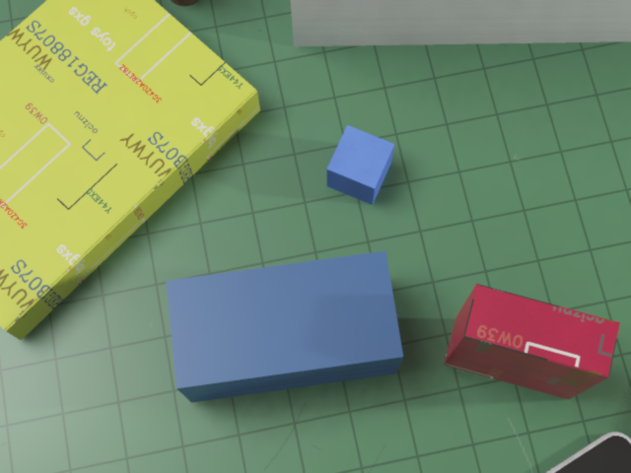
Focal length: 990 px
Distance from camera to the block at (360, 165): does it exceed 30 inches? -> no
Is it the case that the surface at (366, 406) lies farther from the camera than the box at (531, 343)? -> yes
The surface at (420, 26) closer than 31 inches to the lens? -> yes
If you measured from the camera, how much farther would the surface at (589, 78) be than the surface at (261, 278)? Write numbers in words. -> four inches
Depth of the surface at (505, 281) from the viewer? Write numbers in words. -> twenty-three inches
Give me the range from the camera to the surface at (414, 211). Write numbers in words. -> twenty-three inches
